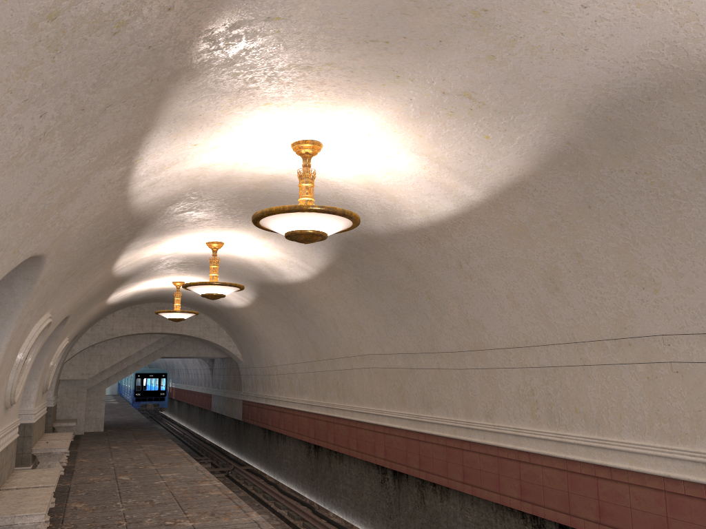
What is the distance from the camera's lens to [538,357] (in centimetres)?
669

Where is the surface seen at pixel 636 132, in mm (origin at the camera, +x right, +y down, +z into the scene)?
(1981, -922, 4270)

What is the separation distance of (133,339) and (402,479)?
40.0ft

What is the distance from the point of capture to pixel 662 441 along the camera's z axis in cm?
532

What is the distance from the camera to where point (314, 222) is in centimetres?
540

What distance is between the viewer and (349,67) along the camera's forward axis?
430 cm

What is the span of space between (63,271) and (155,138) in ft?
9.26

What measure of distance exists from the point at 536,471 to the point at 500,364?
4.14ft

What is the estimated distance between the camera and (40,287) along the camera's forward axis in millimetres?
6027

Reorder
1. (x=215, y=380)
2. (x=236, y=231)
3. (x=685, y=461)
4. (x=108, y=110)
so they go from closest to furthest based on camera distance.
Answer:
(x=108, y=110) < (x=685, y=461) < (x=236, y=231) < (x=215, y=380)

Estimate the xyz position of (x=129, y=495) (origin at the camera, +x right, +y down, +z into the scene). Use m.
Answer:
(-3.47, 3.59, 9.50)

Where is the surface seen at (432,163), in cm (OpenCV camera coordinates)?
(75, -95, 578)

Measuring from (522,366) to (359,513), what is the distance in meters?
5.88

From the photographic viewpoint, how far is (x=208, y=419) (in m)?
26.4

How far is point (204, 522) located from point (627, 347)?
553 centimetres

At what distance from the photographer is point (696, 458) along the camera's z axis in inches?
197

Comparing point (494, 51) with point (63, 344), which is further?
point (63, 344)

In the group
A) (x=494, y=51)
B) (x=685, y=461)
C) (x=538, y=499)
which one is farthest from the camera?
(x=538, y=499)

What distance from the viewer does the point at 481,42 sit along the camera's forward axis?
397cm

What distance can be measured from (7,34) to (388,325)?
7.97 metres

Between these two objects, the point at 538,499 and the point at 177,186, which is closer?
the point at 177,186

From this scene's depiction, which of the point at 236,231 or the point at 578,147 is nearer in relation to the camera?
the point at 578,147

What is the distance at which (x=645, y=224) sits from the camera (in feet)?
15.8
